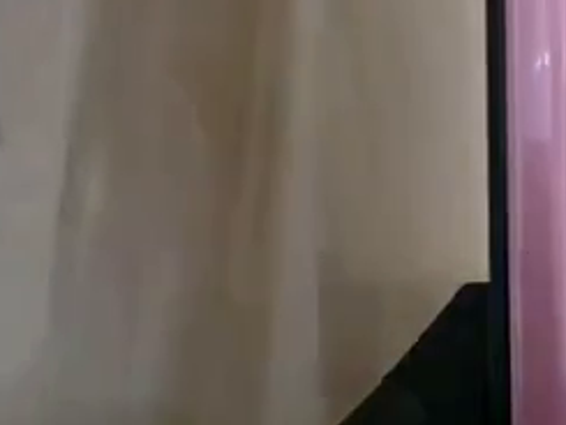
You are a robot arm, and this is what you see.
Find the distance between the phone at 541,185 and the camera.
Roughly 6.4 centimetres from the viewpoint.
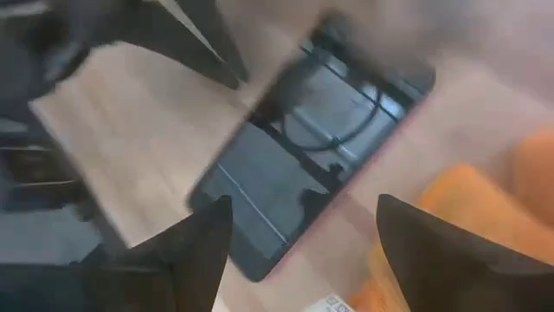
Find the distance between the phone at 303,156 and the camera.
Roughly 16.3 centimetres from the viewpoint.
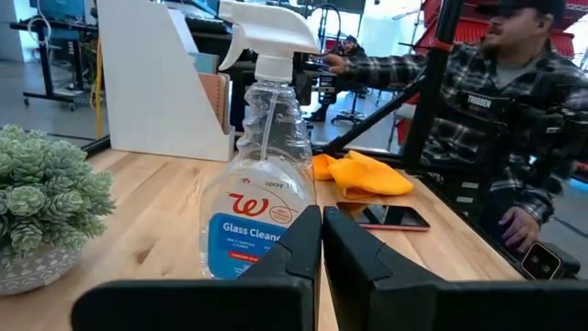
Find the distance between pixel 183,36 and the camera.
Roughly 60.1 centimetres from the viewpoint.
